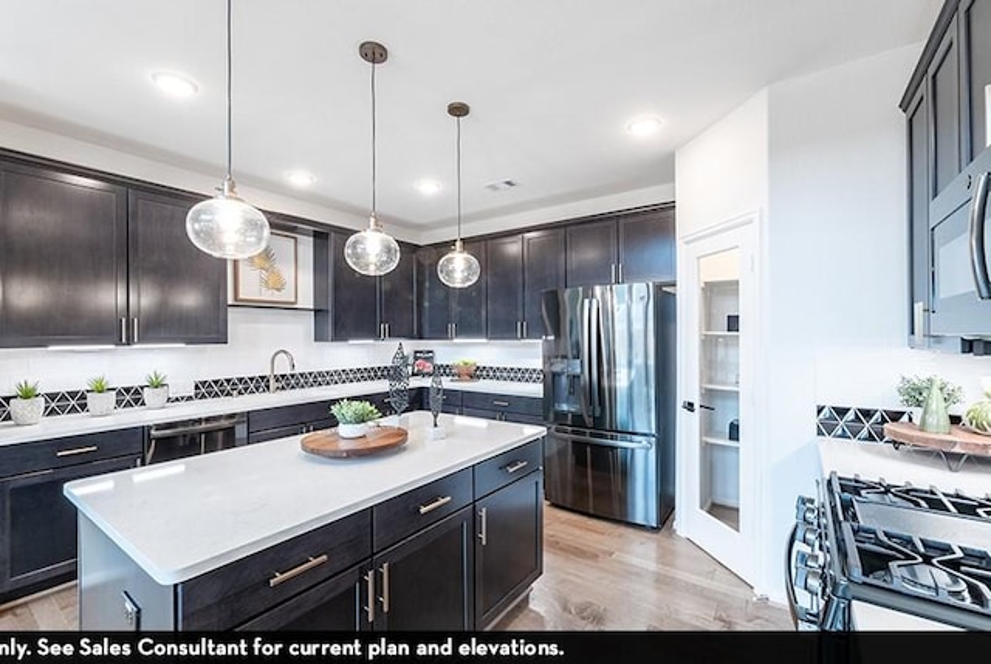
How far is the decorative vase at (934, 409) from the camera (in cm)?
182.0
